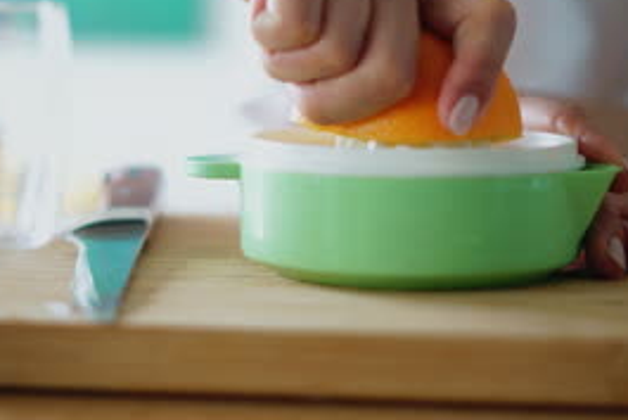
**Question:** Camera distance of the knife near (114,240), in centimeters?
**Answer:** The depth is 78.6 cm.

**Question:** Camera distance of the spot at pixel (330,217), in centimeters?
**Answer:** The depth is 69.6 cm.

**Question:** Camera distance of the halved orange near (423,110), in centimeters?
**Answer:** The depth is 70.9 cm.

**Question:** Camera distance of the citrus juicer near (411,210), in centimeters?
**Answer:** The depth is 68.6 cm.

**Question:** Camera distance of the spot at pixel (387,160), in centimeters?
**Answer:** The depth is 68.5 cm.

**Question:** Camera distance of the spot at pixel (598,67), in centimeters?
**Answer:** The depth is 102.2 cm.

